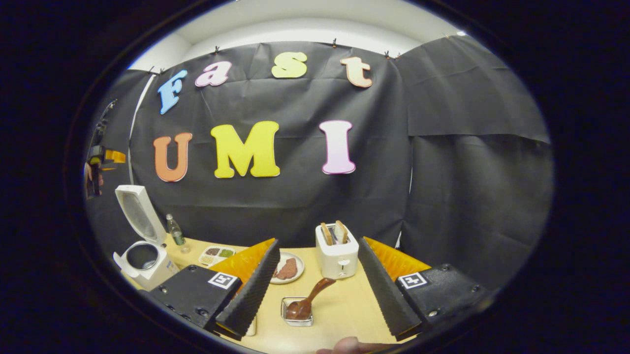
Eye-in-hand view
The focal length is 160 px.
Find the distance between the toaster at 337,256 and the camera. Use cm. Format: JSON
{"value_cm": 42.9}
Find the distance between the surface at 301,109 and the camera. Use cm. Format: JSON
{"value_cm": 74.6}
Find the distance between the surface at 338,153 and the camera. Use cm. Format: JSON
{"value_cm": 80.4}
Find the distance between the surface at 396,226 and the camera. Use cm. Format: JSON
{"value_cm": 89.8}
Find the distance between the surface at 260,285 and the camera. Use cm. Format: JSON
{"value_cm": 7.8}
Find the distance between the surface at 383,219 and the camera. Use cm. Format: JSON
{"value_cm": 88.1}
